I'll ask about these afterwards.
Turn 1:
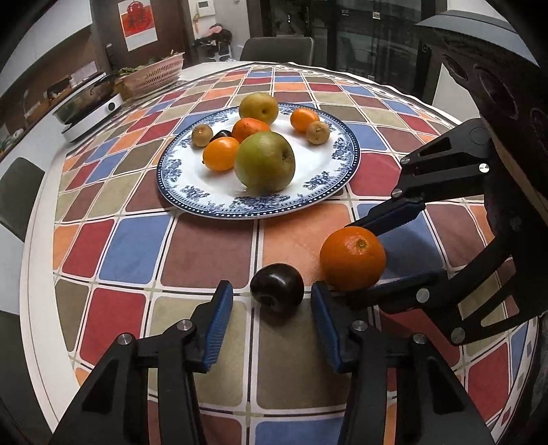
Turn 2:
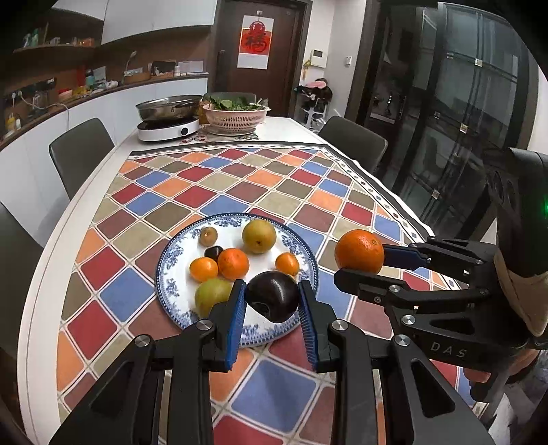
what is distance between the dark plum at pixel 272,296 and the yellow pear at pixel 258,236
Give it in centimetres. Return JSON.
{"result_cm": 18.1}
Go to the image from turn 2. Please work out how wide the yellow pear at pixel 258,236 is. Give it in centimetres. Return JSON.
{"result_cm": 4.8}
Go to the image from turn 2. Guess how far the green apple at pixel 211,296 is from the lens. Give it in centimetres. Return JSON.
{"result_cm": 19.9}
